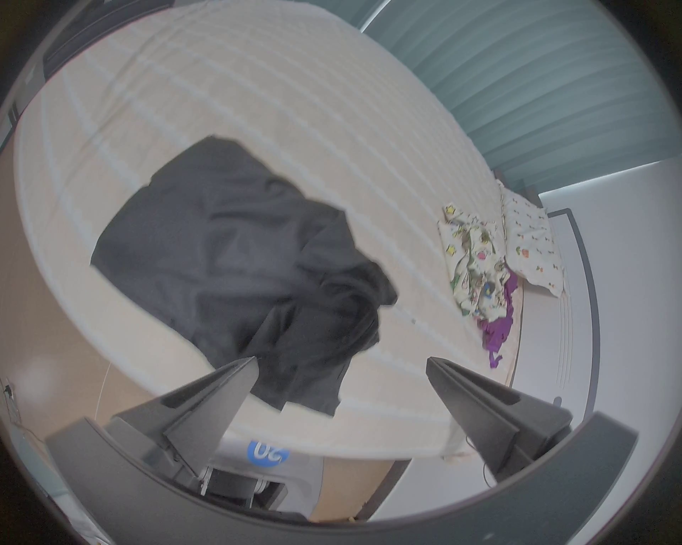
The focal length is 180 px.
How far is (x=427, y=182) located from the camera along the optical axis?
1.262 feet

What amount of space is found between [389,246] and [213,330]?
0.837 feet

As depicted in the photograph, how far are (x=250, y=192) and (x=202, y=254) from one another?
75 mm

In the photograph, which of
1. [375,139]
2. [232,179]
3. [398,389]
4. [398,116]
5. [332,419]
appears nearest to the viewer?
[232,179]

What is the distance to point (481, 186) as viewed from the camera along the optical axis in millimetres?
662

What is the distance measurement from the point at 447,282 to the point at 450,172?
1.236 feet

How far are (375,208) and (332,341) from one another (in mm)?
208

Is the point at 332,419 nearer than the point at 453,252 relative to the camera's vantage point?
Yes

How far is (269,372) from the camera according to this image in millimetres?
159

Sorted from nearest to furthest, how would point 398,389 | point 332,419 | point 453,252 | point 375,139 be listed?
point 332,419 < point 398,389 < point 375,139 < point 453,252

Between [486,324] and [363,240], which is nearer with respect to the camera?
[363,240]

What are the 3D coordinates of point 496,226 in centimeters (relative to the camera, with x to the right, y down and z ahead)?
(45.2, -13.4, 42.6)

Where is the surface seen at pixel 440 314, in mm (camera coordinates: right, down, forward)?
(200, 84, 335)

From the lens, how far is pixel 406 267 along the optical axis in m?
0.297

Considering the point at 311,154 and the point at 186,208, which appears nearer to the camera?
the point at 186,208

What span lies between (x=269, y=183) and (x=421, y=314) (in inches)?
11.87

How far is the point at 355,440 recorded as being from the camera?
0.208 metres

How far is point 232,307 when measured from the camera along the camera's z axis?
0.148 m

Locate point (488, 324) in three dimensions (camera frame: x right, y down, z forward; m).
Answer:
(0.396, 0.137, 0.399)

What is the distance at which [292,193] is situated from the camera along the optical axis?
0.184 m

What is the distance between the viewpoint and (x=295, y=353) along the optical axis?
0.173 m

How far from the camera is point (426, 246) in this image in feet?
1.101

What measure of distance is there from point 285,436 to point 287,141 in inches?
15.06
